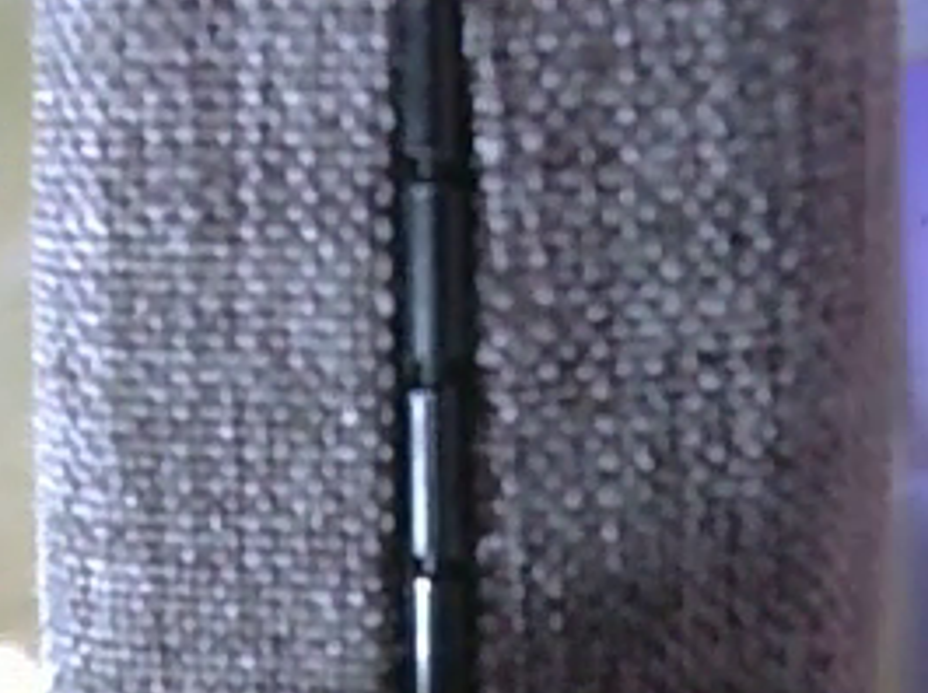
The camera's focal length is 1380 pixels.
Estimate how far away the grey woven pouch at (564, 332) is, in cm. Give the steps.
True size ≈ 3.6 cm
Opposite edges: (36, 332), (891, 332)
Size in the image = 891 − 36 = 855 px
Depth = focal length × true size ÷ size in the image = 1380 × 3.6 ÷ 855 = 5.8 cm
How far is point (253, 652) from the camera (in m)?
0.06
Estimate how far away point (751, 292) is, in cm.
5.6
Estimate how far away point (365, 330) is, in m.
0.06
